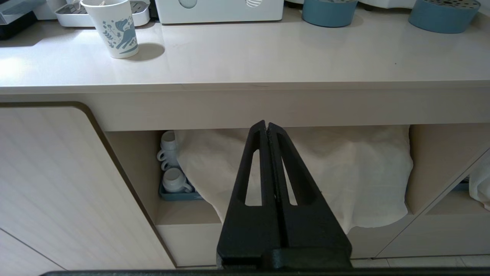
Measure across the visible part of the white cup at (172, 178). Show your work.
Real size ≈ 8.1 cm
Endpoints: (167, 170), (181, 192)
Size in pixels = √((181 − 167)² + (192 − 170)²) = 26 px
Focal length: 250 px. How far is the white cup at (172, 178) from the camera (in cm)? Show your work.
Depth = focal length × real size / size in pixels = 250 × 8.1 / 26 = 77.9 cm
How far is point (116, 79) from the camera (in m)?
0.400
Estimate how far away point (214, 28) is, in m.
0.549
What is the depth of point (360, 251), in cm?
97.1
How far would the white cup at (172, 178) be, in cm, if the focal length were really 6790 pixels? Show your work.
Depth = focal length × real size / size in pixels = 6790 × 8.1 / 26 = 2115.3 cm
